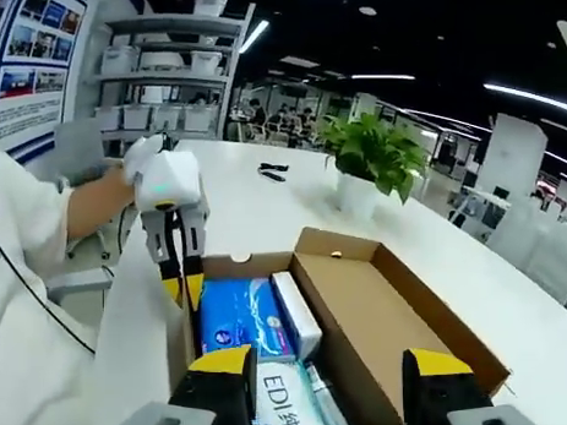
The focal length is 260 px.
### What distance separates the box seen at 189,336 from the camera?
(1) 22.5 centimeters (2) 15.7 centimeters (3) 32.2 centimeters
1

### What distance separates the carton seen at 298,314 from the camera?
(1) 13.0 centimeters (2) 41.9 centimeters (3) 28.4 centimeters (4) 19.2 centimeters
3

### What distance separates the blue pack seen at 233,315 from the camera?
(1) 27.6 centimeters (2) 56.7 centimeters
1

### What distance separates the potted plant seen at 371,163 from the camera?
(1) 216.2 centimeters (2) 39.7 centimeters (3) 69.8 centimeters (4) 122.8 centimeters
3

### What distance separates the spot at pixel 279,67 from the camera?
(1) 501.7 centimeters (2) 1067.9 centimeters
1

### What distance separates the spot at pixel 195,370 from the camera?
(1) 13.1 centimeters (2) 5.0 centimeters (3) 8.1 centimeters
3

